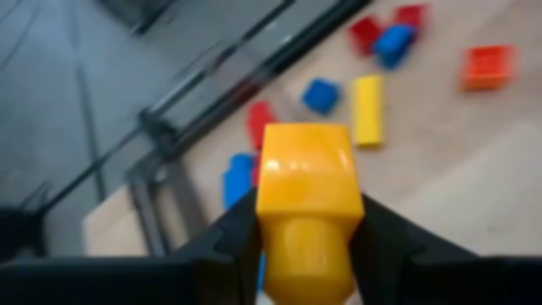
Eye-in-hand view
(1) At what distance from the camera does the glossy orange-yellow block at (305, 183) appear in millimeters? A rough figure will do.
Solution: approximately 84 mm
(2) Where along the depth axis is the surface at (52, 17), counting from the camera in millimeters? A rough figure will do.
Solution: approximately 2983 mm
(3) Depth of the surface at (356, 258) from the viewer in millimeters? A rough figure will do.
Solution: approximately 82 mm
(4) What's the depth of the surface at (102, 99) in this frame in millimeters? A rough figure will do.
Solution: approximately 2077 mm
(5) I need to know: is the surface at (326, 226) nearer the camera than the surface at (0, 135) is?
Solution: yes
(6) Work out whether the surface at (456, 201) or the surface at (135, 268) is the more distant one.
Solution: the surface at (456, 201)
